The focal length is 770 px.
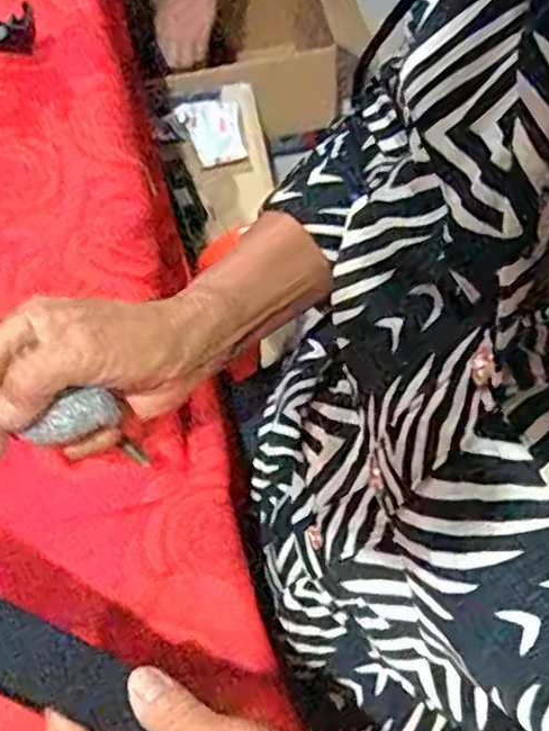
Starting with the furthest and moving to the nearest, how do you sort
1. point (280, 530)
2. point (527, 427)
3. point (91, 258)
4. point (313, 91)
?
point (313, 91), point (91, 258), point (280, 530), point (527, 427)

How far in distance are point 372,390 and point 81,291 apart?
25.6 cm

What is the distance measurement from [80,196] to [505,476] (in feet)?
1.293

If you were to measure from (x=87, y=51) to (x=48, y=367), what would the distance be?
1.288 ft

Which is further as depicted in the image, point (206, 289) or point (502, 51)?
point (206, 289)

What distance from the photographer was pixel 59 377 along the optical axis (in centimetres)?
32.1

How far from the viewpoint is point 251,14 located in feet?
4.135

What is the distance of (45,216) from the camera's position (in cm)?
52.6

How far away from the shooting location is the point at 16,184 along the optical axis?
1.772 ft

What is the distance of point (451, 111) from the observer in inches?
10.66

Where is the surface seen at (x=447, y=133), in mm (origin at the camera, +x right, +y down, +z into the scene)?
(59, -80, 272)

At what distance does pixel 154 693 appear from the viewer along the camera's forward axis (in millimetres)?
294

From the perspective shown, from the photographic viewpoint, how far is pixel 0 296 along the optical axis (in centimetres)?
49.1

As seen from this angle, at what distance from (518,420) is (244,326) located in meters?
0.180

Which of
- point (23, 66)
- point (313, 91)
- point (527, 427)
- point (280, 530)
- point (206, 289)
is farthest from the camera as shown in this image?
point (313, 91)

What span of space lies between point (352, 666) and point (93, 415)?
0.636 ft

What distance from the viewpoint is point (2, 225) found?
0.520 m

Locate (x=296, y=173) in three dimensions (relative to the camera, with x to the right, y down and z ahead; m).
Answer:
(0.011, -0.104, 0.424)

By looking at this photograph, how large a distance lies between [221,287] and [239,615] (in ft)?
0.550

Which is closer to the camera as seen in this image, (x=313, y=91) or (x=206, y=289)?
(x=206, y=289)

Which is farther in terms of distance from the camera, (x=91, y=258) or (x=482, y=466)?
(x=91, y=258)

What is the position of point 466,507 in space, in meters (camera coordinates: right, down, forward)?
(0.062, 0.046, 0.253)

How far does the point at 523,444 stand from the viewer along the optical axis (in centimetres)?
22.9
